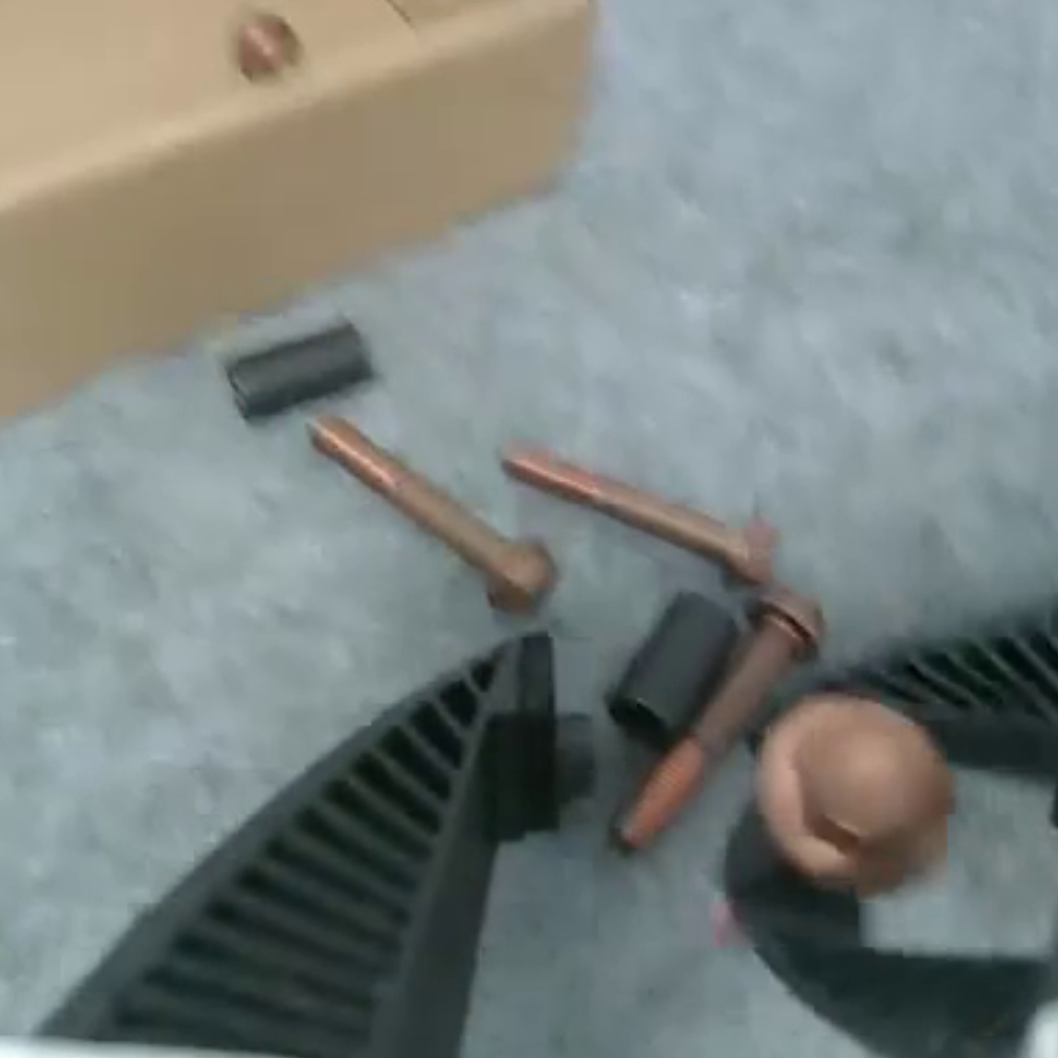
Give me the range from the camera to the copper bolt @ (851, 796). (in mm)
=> 125 mm
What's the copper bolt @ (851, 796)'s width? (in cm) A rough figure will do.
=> 2 cm
